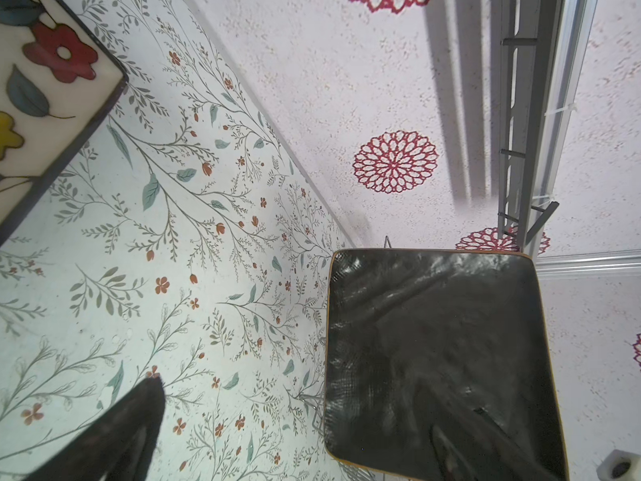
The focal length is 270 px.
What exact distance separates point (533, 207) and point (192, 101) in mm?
657

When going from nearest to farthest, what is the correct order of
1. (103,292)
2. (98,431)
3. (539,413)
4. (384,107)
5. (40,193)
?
(98,431) → (40,193) → (103,292) → (539,413) → (384,107)

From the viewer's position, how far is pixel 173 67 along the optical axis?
30.7 centimetres

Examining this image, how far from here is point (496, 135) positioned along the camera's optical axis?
52.8cm

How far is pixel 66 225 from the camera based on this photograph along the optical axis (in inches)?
7.69

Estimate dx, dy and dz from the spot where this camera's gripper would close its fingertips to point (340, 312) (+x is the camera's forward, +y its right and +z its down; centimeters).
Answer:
(20.3, 3.1, 2.2)

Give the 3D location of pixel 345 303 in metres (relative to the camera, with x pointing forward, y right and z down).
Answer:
(0.298, 0.024, 0.064)

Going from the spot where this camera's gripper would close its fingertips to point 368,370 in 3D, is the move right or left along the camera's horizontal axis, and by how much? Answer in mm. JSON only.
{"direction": "right", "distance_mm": 58}

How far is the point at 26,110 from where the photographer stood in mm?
154

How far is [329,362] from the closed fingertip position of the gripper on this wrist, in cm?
20.3

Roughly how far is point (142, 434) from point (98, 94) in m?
0.235

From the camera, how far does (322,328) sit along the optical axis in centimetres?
56.2

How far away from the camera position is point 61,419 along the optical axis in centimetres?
17.9

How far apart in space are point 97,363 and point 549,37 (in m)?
0.490

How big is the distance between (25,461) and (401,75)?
0.588 metres

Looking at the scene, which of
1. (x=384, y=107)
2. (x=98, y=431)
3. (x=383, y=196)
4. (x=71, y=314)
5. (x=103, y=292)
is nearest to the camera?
(x=98, y=431)

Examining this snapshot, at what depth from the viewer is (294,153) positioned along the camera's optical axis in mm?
584

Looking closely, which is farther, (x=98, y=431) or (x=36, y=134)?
(x=36, y=134)

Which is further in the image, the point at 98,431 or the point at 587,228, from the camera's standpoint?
the point at 587,228

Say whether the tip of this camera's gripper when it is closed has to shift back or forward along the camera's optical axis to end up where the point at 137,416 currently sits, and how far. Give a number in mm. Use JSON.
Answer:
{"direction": "back", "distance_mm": 20}

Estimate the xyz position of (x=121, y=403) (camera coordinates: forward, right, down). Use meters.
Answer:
(0.073, -0.058, 0.045)

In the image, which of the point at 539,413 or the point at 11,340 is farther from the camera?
the point at 539,413

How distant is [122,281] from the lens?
0.229m

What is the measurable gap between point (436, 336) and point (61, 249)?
0.341 m

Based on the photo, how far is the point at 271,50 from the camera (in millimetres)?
428

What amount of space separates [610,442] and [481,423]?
2.827ft

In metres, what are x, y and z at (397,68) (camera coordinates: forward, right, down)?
(0.443, 0.118, -0.255)
